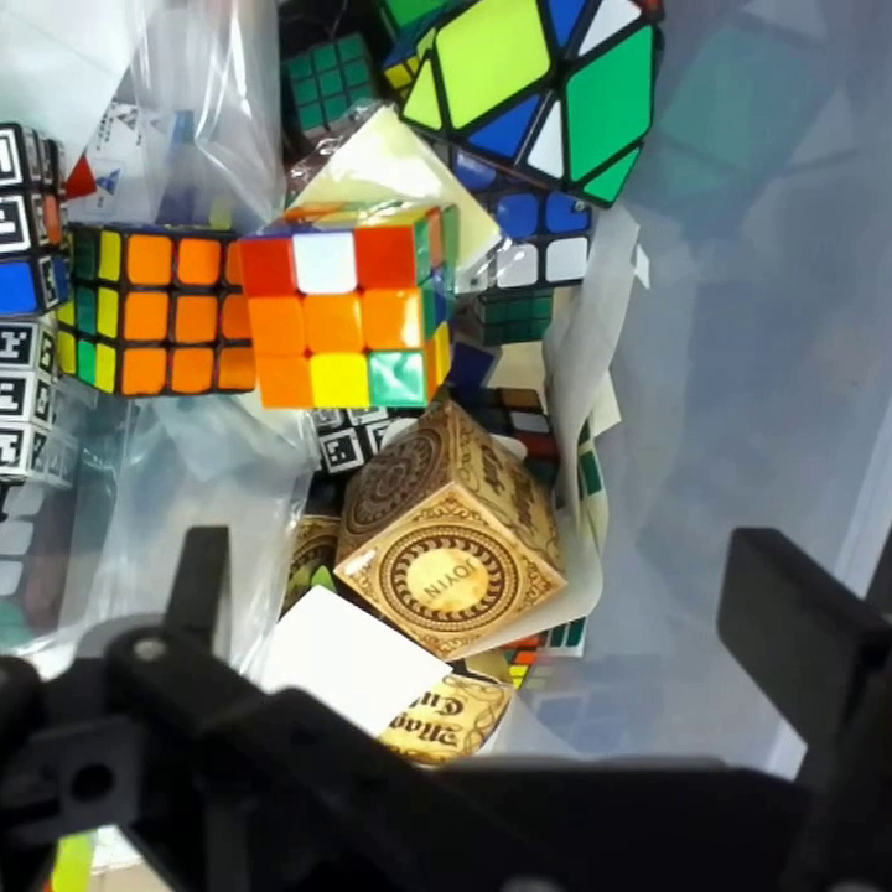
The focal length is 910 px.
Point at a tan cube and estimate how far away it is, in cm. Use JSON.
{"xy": [451, 561], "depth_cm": 31.2}
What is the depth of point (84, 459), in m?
0.364
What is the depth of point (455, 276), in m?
0.314
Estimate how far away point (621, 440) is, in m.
0.333
